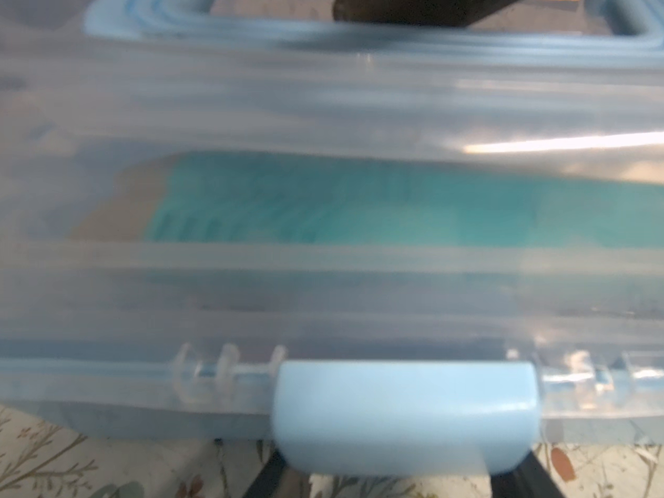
how far away is point (209, 439) from the latch at (405, 416)
A rough figure will do. -> 0.11 m
Which of these is closer to the viewer: the latch at (405, 416) or point (574, 456)? -> The latch at (405, 416)
depth from camera for point (150, 468)
A rough figure will do. -> 0.14 m
Need the farther of point (612, 497) and point (466, 440) from the camera. -> Point (612, 497)
